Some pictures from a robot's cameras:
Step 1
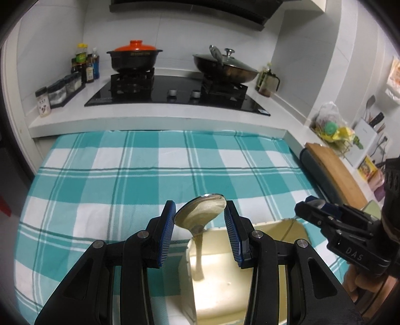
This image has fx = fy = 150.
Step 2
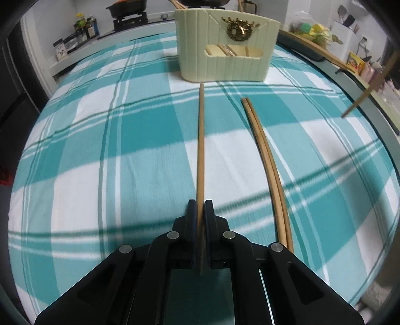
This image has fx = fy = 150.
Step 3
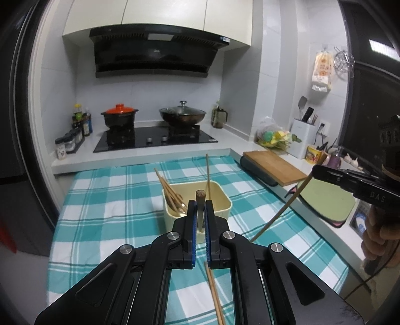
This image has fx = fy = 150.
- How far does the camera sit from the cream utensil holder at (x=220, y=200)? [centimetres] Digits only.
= 42.7
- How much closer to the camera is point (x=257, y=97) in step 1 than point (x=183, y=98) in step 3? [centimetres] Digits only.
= 41.2
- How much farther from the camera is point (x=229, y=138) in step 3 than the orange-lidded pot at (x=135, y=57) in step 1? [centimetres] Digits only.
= 61.2
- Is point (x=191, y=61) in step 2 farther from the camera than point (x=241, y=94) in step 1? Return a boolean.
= False
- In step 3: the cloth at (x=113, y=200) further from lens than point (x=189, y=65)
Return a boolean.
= False
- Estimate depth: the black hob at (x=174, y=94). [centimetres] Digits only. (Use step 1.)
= 51.8
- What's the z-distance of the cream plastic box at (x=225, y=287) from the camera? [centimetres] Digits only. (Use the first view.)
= 19.2
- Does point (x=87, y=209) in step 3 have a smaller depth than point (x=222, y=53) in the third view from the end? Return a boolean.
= True
